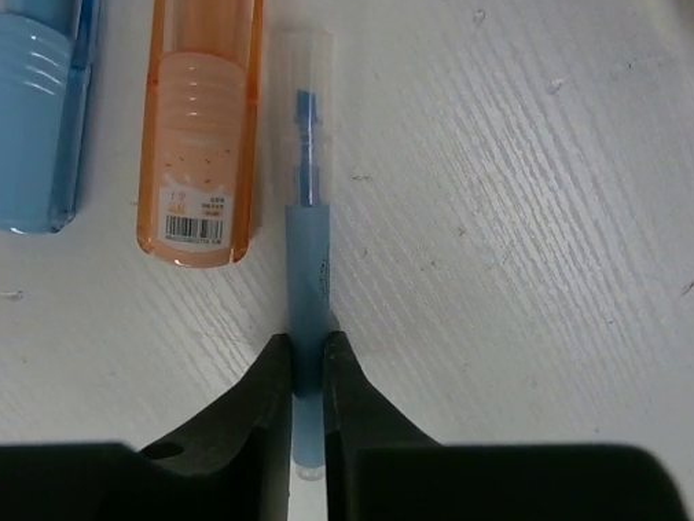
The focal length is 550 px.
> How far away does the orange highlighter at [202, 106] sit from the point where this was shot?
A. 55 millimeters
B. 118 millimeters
B. 118 millimeters
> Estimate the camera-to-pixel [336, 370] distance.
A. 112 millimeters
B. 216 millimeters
A. 112 millimeters
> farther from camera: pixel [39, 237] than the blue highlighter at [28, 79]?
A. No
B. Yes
B. Yes
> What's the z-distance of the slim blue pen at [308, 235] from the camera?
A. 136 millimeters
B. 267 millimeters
A. 136 millimeters
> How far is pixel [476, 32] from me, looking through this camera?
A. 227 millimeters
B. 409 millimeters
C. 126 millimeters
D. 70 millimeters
C. 126 millimeters
